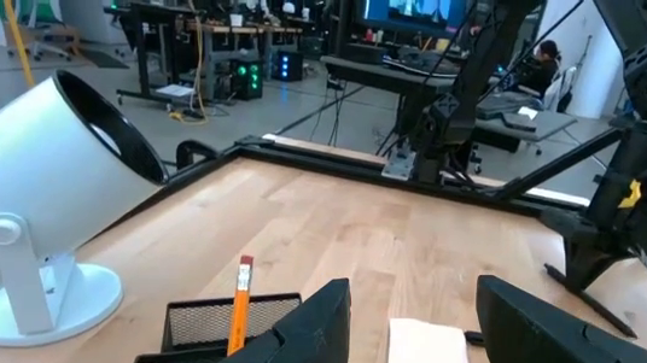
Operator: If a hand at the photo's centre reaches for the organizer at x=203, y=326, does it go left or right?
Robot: Left.
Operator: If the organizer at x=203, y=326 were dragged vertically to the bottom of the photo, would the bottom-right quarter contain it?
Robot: No.
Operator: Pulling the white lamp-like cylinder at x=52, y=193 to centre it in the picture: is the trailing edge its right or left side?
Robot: Left.
